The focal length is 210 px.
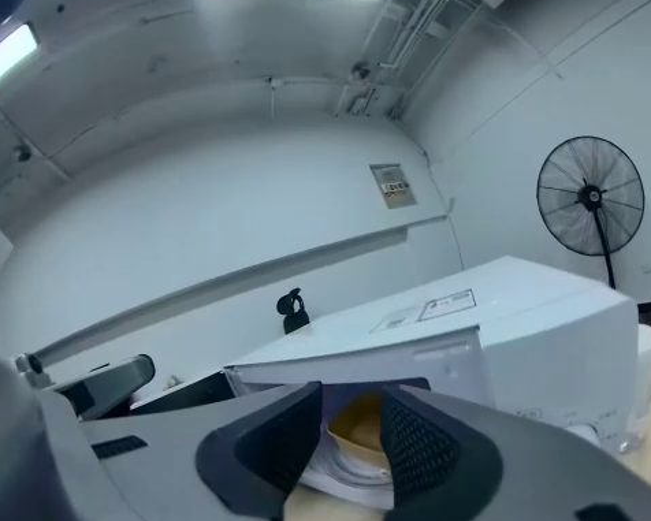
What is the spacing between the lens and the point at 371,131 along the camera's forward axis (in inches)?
90.80

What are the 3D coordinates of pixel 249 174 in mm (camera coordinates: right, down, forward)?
(-695, -785, 1792)

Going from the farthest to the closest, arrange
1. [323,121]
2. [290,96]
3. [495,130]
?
[323,121]
[290,96]
[495,130]

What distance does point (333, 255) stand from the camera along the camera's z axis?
6.435ft

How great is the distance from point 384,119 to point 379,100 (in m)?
0.298

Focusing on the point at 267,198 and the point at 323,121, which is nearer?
the point at 267,198

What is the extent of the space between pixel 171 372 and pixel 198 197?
1.483 metres

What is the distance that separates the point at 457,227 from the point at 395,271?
1054mm

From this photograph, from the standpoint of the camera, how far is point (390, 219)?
81.09 inches

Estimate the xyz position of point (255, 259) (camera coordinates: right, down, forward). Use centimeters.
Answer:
(-56.9, -1.5, 164.1)

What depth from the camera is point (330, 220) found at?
6.173 feet

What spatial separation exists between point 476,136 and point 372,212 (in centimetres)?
143.9

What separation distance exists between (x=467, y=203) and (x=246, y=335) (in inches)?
105.62

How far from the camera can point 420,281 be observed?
6.913 ft

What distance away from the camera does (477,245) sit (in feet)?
6.670

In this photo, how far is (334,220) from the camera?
1892 millimetres

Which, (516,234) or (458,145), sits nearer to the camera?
(516,234)

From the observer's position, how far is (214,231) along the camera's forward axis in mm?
1604

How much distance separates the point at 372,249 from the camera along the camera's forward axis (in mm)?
2081

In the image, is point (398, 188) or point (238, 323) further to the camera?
point (398, 188)

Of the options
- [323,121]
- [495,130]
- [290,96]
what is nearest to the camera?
[495,130]

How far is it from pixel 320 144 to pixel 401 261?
1.531m

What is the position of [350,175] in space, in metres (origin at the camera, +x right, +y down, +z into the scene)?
(0.249, -0.882, 2.060)
